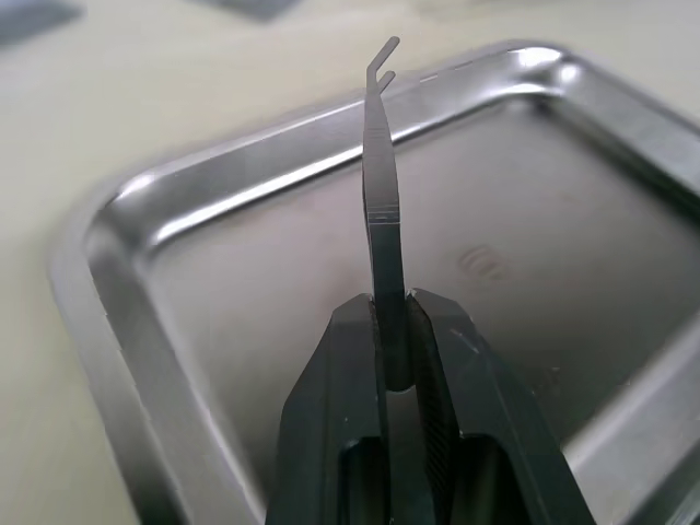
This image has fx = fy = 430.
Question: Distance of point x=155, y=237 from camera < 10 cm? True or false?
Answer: false

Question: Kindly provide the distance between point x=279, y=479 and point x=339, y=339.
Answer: 2.6 cm

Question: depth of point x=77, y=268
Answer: 14.1 cm

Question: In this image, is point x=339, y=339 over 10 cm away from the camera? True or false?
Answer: false

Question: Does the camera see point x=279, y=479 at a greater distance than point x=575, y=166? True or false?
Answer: false

